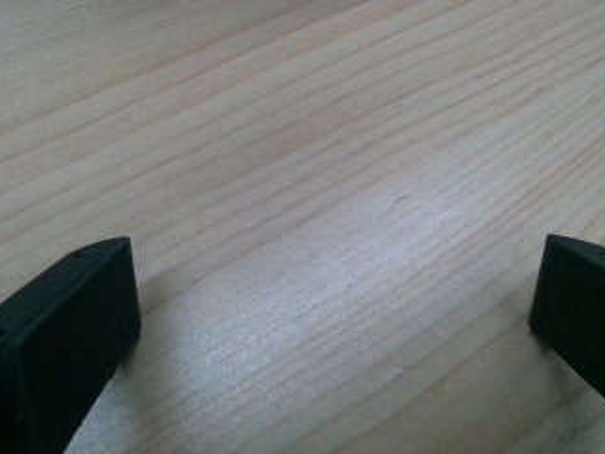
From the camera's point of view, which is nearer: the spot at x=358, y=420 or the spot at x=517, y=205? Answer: The spot at x=358, y=420
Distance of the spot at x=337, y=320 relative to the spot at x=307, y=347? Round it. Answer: 0.01 m
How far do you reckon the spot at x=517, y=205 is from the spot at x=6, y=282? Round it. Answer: 0.13 m
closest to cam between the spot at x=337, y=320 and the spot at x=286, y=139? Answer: The spot at x=337, y=320
